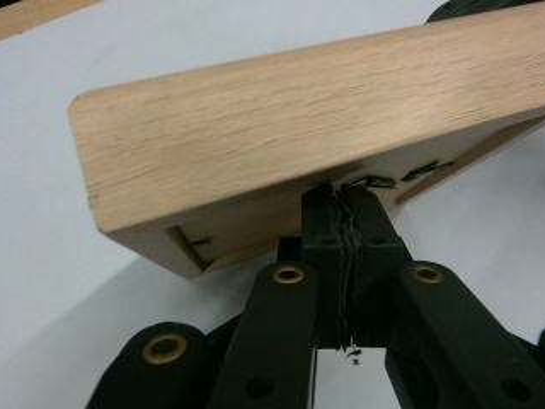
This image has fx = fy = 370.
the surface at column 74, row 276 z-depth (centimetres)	18.2
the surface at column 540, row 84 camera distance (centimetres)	10.0
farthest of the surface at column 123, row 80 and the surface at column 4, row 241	surface at column 123, row 80
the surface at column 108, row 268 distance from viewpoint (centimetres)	18.4
